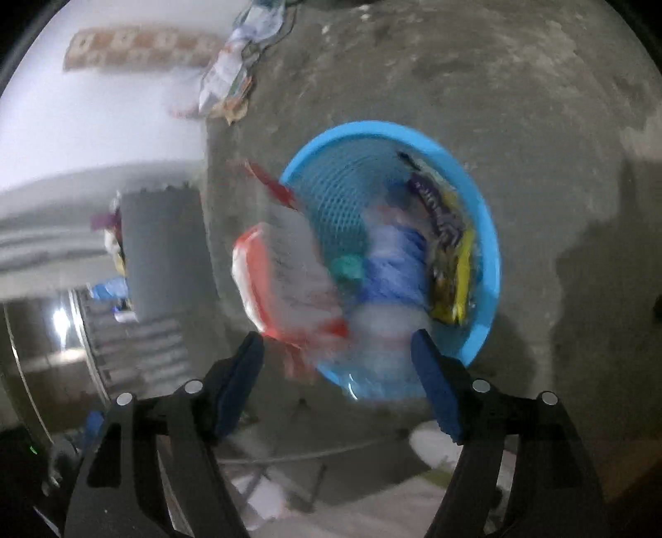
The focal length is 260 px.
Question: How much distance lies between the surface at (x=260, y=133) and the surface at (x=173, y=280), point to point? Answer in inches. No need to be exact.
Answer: 28

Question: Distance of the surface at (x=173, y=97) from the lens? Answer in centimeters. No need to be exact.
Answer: 76

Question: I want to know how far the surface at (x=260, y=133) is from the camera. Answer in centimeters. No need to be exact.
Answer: 64

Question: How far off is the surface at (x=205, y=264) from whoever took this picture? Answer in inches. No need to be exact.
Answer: 42

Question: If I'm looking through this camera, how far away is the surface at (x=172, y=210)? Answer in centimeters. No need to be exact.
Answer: 98

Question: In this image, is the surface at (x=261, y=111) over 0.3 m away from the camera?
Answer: Yep.

